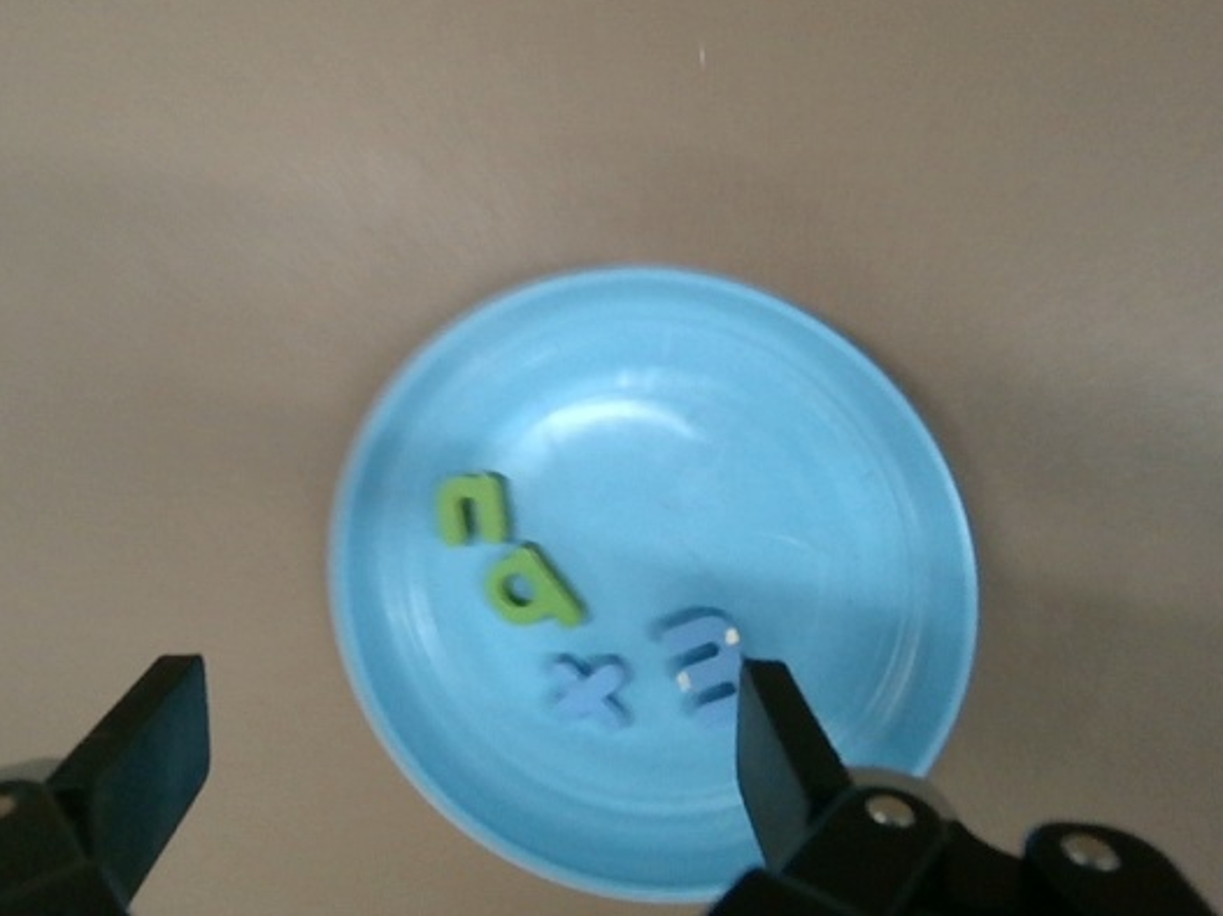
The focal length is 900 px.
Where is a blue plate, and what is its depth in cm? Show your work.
Position in the image: (803, 431)
Endpoints: (378, 732), (917, 414)
Size in the image = sqrt((917 - 378)^2 + (732 - 414)^2) = 626 px
True size ≈ 20.0 cm
Distance = focal length * true size / size in the image = 900 * 20.0 / 626 = 28.8 cm
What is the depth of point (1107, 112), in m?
0.269
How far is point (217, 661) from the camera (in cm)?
34.0
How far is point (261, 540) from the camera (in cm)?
33.3
